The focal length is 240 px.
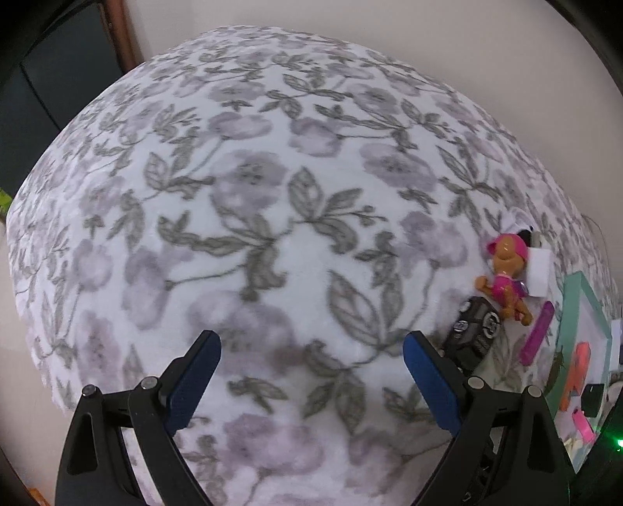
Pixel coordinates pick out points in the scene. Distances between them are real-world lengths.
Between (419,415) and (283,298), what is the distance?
0.129 m

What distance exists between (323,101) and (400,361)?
26.7 cm

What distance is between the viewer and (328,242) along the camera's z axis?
0.169 metres

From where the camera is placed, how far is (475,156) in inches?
8.56

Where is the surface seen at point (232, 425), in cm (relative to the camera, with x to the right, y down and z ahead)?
(-5.1, 10.2, 12.5)

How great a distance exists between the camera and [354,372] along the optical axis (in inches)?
5.63

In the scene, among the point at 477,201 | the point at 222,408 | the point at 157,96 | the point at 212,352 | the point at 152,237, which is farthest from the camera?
the point at 157,96

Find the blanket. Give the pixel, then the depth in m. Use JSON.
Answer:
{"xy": [272, 194], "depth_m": 0.177}

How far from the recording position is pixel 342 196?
181 millimetres

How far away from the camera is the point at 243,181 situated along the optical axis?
18.0 cm

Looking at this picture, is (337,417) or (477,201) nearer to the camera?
(337,417)

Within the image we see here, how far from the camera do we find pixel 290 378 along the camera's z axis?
13.9 centimetres

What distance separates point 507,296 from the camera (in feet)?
0.465

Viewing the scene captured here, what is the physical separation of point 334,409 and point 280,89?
0.322 metres

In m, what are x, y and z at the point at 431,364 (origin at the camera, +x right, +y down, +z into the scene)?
(0.050, 0.040, 0.084)

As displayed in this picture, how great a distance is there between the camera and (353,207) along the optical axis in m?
0.179

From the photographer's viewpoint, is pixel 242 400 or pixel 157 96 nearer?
pixel 242 400

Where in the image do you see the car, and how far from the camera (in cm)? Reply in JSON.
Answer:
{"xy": [473, 331], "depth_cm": 13.2}

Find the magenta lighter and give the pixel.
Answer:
(539,332)

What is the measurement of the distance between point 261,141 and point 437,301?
20.2 centimetres
